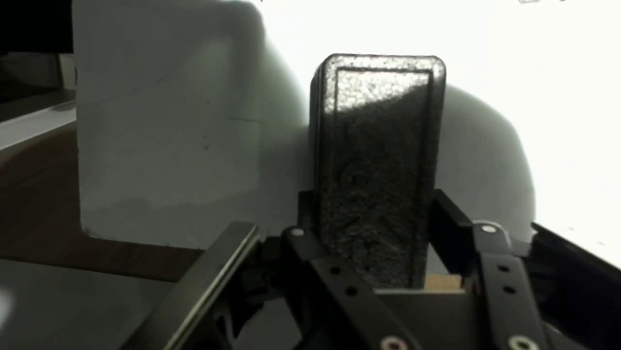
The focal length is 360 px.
How far away from the viewer does the dark block at (381,146) sit in mm? No need to be exact. Tell me briefly. -> About 144 mm.
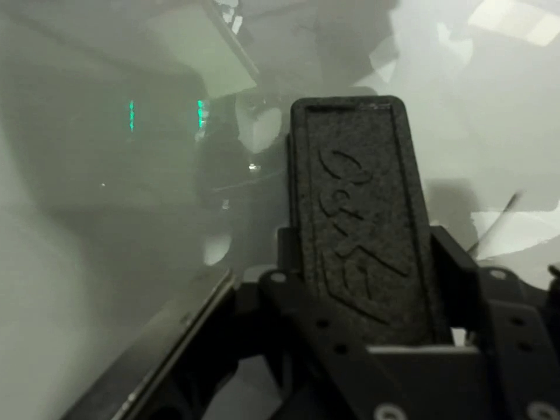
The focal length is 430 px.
How far away from the viewer does the eraser at (357,215) sit in mm? No need to be exact. Tell me briefly. -> About 155 mm.
